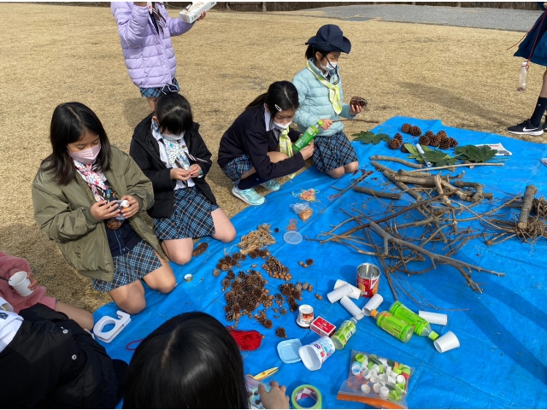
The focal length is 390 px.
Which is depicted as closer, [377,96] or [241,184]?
[241,184]

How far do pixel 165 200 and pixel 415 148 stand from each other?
9.84 ft

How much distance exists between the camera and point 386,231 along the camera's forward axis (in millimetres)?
3344

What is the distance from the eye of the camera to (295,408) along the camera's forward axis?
2096 mm

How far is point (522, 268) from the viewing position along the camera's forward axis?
9.55 ft

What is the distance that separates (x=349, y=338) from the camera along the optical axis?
246 centimetres

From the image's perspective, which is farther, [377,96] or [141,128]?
[377,96]

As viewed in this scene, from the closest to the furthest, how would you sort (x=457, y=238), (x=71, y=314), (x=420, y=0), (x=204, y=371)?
(x=204, y=371)
(x=71, y=314)
(x=457, y=238)
(x=420, y=0)

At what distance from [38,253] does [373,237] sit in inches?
114

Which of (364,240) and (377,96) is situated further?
(377,96)

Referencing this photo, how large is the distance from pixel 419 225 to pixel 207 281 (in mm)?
1807

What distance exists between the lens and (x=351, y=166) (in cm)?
432

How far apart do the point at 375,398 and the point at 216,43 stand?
430 inches

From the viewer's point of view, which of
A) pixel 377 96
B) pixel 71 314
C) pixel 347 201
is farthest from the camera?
pixel 377 96

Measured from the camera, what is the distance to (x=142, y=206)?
2967 millimetres

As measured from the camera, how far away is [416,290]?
2.82 m

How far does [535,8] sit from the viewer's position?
15.8 meters

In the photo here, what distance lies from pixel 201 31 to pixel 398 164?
10993 mm

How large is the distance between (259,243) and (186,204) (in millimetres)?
731

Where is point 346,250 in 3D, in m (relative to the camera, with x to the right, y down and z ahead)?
(0.60, 0.38, 3.27)

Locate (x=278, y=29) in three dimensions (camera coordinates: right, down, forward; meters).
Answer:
(0.16, -5.88, 13.21)

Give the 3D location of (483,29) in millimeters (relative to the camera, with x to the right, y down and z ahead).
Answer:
(6356, -5320, 11961)

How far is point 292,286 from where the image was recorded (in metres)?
2.89
